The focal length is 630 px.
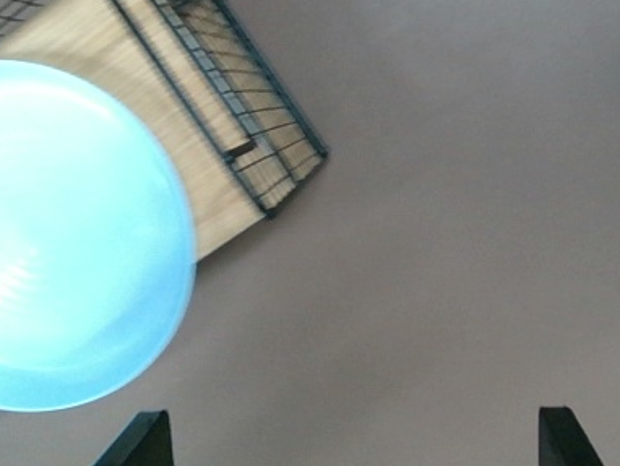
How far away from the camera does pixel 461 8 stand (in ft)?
1.475

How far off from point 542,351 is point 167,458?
0.415 meters

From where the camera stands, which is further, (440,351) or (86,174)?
(440,351)

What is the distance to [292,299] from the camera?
0.520 m

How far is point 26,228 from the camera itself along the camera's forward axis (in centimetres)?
35.3

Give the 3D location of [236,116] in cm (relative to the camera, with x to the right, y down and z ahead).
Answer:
(-3.4, -5.4, 29.5)

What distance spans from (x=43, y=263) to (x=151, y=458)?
0.237m

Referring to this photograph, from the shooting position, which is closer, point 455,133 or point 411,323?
point 455,133

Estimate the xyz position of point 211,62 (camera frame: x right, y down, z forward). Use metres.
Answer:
(-0.049, -0.086, 0.320)

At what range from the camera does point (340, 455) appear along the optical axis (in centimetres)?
54.7

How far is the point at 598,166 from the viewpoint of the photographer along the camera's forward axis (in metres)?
0.462

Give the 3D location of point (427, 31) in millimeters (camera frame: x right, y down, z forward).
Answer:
(88, -151, 457)

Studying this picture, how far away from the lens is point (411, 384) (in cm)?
52.4

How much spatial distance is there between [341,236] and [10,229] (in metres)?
0.235

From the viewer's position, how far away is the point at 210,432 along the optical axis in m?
0.558

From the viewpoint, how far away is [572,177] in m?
0.467

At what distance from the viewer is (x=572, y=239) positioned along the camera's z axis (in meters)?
0.478

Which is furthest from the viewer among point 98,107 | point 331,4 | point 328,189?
point 328,189

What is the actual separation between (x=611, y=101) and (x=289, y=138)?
0.810ft

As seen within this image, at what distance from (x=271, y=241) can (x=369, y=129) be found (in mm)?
118

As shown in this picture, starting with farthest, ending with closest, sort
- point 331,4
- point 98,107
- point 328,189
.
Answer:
1. point 328,189
2. point 331,4
3. point 98,107

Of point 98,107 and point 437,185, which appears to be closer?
point 98,107

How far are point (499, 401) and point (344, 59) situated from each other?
1.007ft
